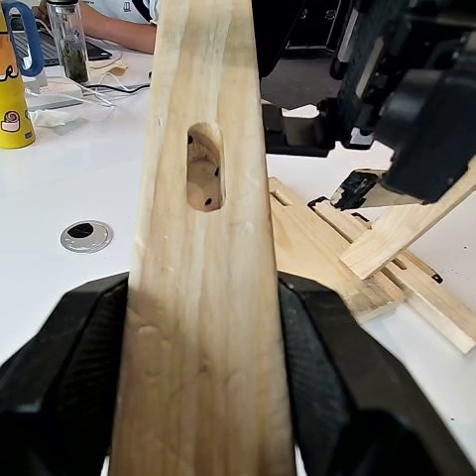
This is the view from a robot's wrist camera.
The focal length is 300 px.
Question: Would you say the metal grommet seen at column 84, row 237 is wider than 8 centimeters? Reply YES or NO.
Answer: NO

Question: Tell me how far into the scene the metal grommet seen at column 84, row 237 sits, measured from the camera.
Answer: ~360 millimeters

